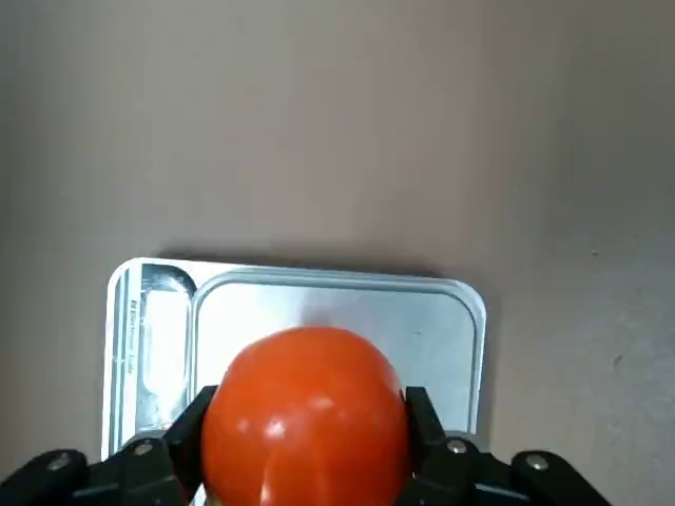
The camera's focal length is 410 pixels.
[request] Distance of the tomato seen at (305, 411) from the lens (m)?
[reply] 0.116 m
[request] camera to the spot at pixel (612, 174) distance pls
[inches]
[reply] 9.1 in
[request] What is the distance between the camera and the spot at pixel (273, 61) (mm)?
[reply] 230 mm
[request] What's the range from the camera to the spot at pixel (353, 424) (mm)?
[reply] 117 mm
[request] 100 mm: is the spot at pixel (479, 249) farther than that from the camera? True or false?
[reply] true
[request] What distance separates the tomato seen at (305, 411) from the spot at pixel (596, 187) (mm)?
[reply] 211 mm
